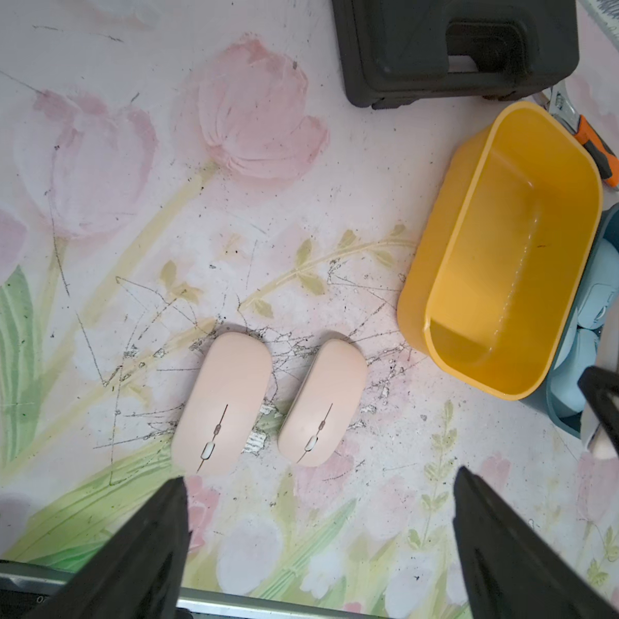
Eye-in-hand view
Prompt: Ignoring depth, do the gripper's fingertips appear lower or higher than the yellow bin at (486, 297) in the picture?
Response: lower

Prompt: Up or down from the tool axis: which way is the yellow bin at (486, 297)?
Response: down

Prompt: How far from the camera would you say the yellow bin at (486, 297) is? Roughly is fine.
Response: about 0.39 metres

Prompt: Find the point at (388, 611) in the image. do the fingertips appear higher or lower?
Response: higher

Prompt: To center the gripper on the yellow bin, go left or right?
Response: right

